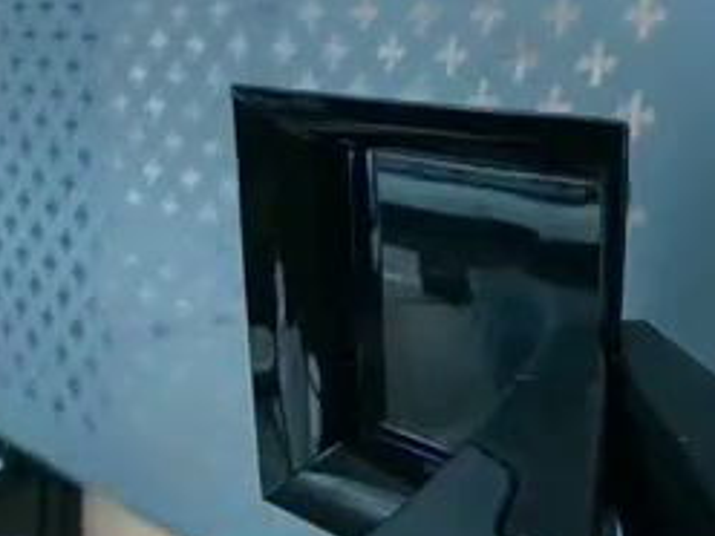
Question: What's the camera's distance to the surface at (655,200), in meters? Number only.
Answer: 0.143

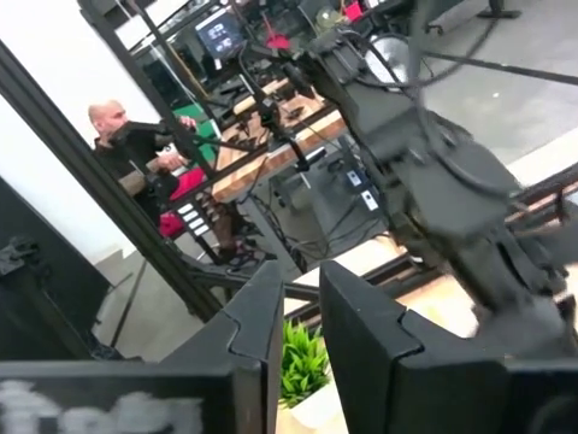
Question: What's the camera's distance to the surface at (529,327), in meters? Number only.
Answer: 0.264

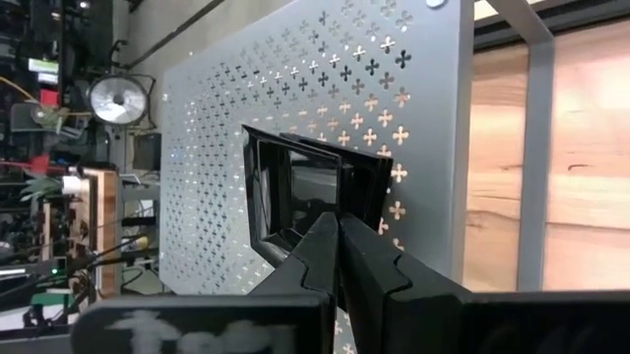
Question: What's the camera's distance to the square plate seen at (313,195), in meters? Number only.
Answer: 0.139

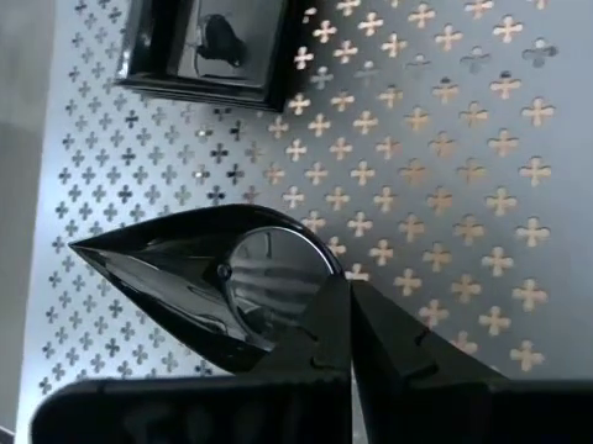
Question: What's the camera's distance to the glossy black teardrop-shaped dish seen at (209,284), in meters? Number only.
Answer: 0.138

